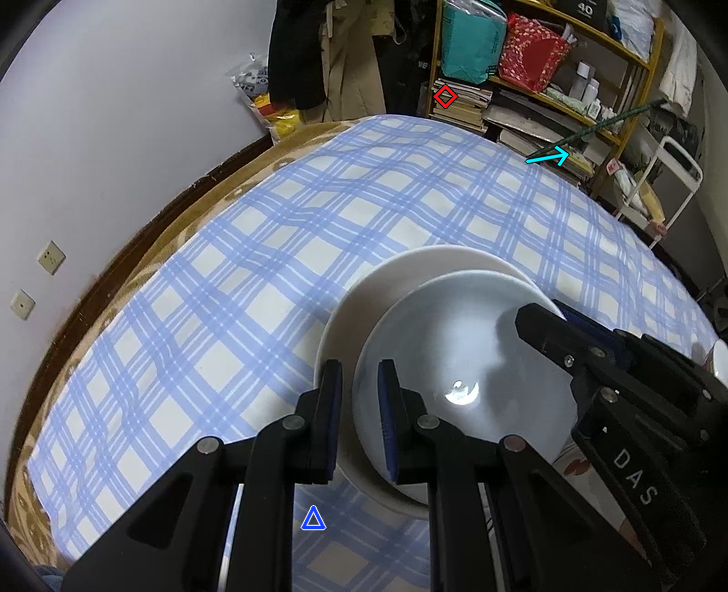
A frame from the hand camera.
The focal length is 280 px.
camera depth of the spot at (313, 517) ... 5.1 inches.
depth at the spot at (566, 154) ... 26.4 inches.
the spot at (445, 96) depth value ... 28.5 inches.
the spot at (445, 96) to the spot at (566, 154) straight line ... 18.1 inches.
